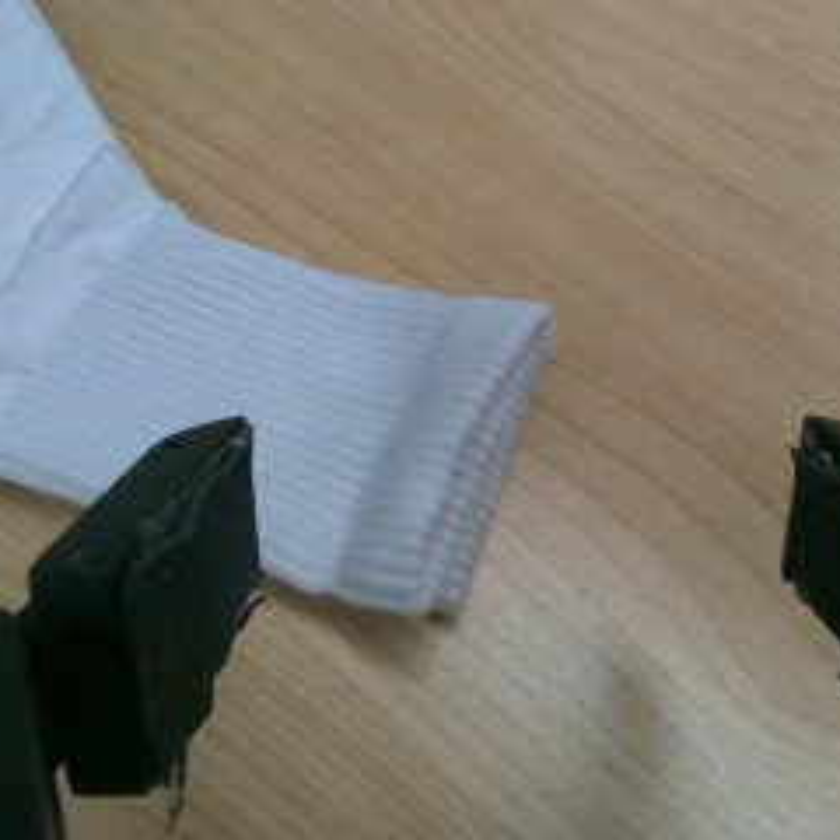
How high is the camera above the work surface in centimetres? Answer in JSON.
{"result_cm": 14.9}
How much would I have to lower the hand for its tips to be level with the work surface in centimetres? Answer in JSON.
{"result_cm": 4.9}
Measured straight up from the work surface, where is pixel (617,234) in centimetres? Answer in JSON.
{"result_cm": 0.0}
